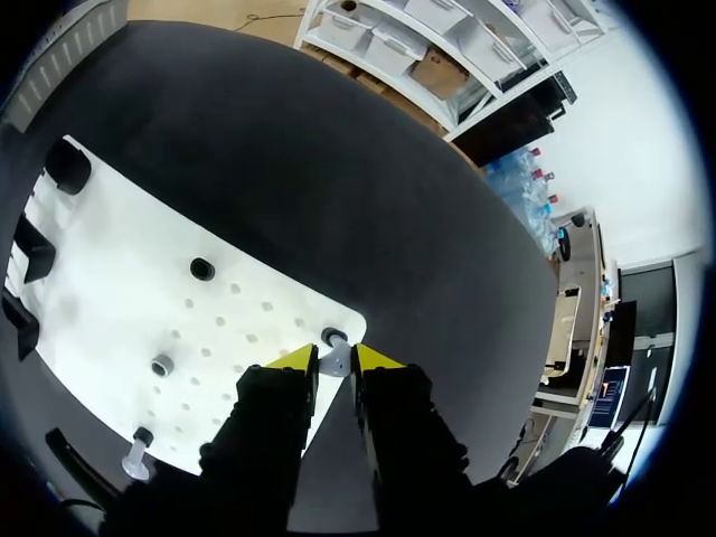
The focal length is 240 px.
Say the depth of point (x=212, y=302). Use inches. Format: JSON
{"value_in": 4}
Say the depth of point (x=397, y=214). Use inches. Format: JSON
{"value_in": 6}
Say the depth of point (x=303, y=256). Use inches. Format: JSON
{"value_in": 5}
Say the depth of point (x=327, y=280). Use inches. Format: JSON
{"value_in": 5}
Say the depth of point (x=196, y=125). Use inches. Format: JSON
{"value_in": 5}
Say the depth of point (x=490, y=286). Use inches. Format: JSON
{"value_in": 8}
